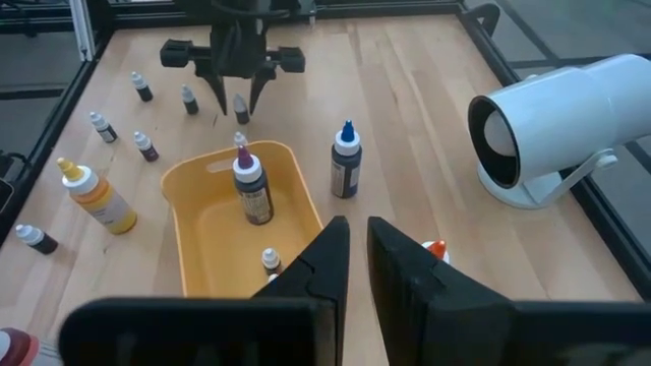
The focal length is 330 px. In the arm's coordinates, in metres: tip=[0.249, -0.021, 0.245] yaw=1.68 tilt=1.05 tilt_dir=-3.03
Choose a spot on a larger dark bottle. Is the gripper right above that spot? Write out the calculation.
Larger dark bottle: pixel (250, 193)
Spot straight below the gripper: below the picture
Offset right in the picture: about -0.089 m
Offset up in the picture: about 0.158 m
Picture right, in the arm's axes = (cos(yaw), sin(yaw)) = (cos(1.68), sin(1.68)) = (-0.109, 0.994)
Picture up, in the arm's axes = (-sin(yaw), cos(yaw)) = (-0.994, -0.109)
Move = offset right * picture right + offset up * picture up = -0.089 * (-0.109, 0.994) + 0.158 * (-0.994, -0.109) = (-0.147, -0.106) m
Target = tip + move = (0.249, -0.021) + (-0.147, -0.106) = (0.102, -0.127) m
Distance to move = sqrt((-0.147)^2 + (-0.106)^2) = 0.181 m
Lined up (within 0.02 m)? 0.181 >= 0.02, so no
